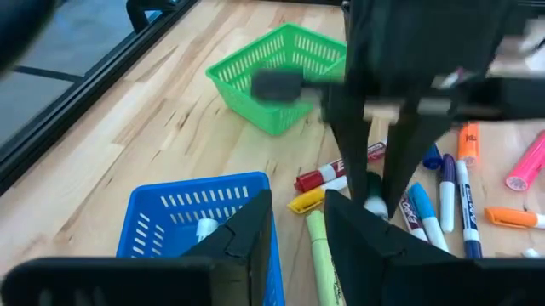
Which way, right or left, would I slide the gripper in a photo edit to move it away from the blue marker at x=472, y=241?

left

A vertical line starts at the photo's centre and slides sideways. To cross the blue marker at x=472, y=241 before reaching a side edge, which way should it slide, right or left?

right

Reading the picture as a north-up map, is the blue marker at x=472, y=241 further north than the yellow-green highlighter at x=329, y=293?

yes

